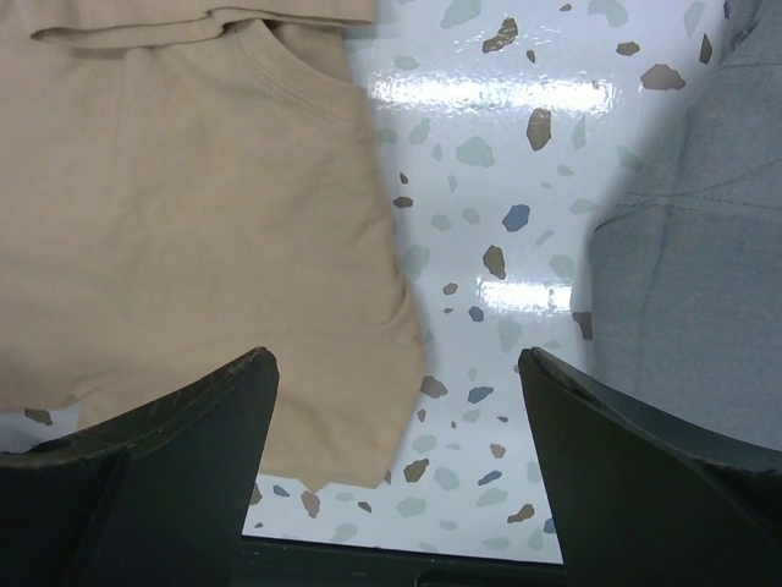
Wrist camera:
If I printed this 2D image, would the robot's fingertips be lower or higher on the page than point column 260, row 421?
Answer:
higher
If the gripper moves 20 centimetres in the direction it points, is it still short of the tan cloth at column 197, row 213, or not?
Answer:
no
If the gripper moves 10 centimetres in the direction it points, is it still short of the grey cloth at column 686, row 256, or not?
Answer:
no
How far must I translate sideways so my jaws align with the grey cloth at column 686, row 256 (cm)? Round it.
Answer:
14 centimetres to the right
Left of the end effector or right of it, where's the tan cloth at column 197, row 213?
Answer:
left
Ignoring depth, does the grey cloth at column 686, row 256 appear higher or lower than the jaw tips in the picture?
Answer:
higher
